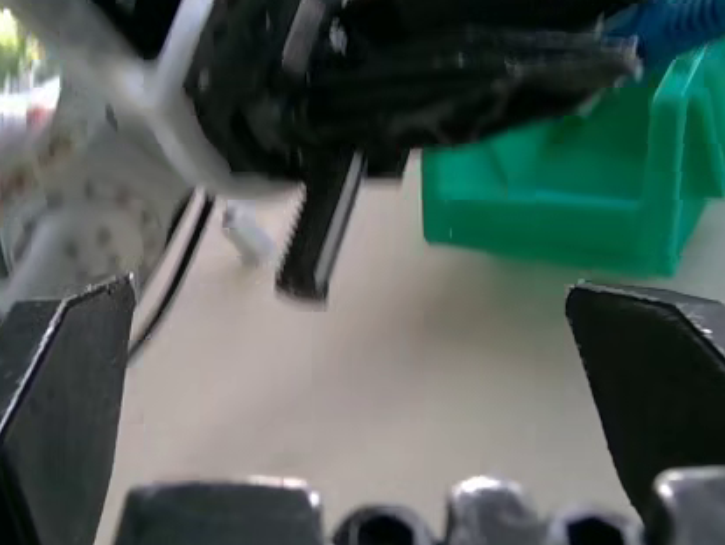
Could you tell me how far apart pixel (204,134) and pixel (302,41) really are?
A. 1.0 cm B. 1.5 cm C. 3.6 cm D. 2.3 cm
C

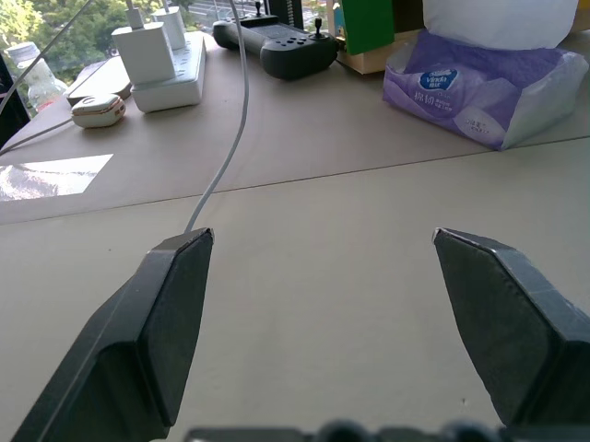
Could you tell me how far apart pixel (47,179) and pixel (48,298) really are?
A. 27.3 cm B. 16.7 cm C. 44.5 cm D. 10.3 cm
B

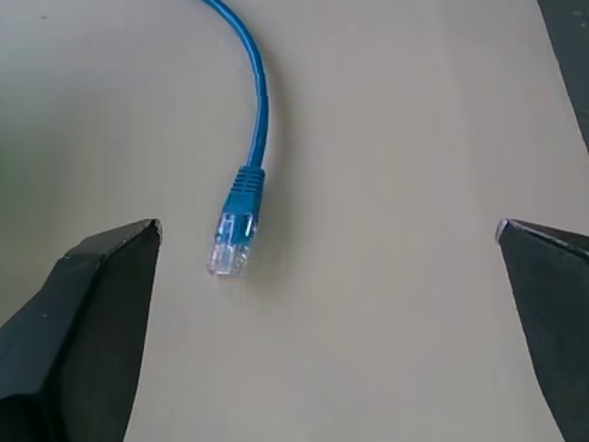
Could you tell me how far apart pixel (442,89) and pixel (126,394) really are?
A. 37.4 cm B. 18.3 cm
B

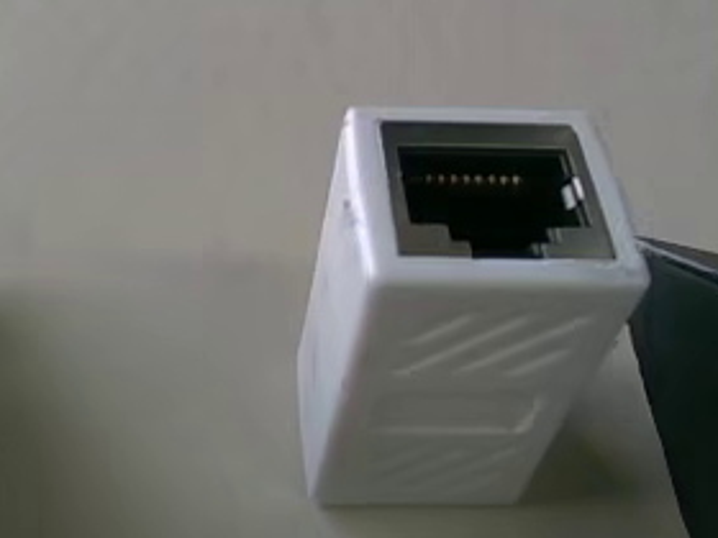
Could you tell me how far apart pixel (165,226) and pixel (211,247) really are?
0.6 cm

